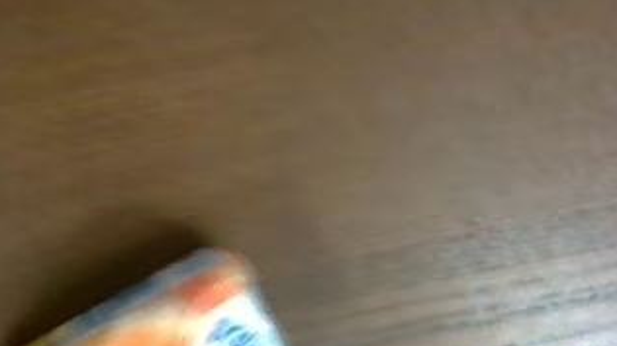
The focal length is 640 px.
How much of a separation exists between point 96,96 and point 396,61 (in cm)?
8.6

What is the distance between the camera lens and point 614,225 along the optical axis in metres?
0.221

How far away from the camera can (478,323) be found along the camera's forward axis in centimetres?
21.1

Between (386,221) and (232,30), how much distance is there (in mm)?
72

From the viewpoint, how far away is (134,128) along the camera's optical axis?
6.65 inches

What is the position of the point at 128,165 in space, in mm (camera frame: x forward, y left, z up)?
(169, 49, 2)

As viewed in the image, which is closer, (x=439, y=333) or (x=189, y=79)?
(x=189, y=79)

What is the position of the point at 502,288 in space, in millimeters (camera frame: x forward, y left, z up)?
(212, -59, -36)

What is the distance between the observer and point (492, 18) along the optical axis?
19.9cm

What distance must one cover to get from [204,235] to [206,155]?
23 mm

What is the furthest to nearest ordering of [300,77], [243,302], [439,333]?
[439,333] > [300,77] > [243,302]

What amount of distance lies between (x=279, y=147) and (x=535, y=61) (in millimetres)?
82

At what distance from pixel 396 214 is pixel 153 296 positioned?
80 millimetres

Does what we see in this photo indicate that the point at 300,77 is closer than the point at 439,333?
Yes

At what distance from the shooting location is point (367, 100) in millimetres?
190

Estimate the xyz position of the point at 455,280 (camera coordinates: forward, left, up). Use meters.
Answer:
(0.206, -0.044, -0.033)

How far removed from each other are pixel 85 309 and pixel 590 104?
6.43 inches

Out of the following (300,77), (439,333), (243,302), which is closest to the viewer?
(243,302)

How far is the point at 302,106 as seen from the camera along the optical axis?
0.183 meters

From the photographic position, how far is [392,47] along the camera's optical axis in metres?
0.190

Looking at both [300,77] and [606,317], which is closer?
[300,77]

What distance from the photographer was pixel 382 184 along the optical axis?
194 mm

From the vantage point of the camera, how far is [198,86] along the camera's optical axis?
0.173 meters
